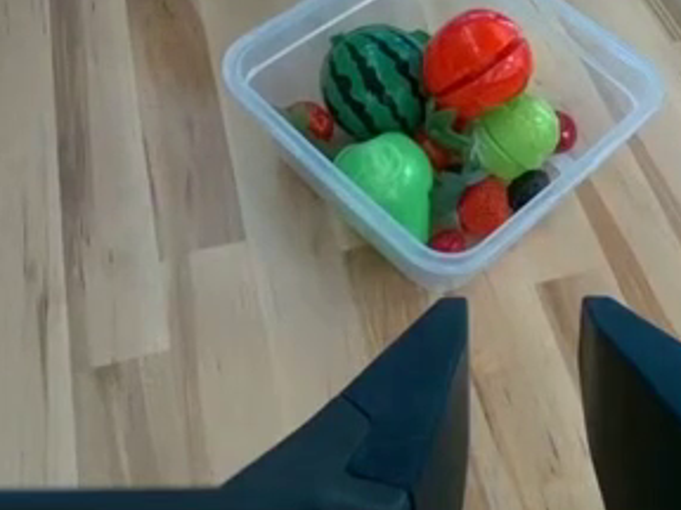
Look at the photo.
> Someone named the side of the striped watermelon that the red tomato at (x=476, y=67) is on and got it wrong. Which side did they name, left or right?
left
> If the wrist camera rolled 180 degrees about its lens axis, on which side of the striped watermelon would the red tomato at (x=476, y=67) appear, left or right?
left
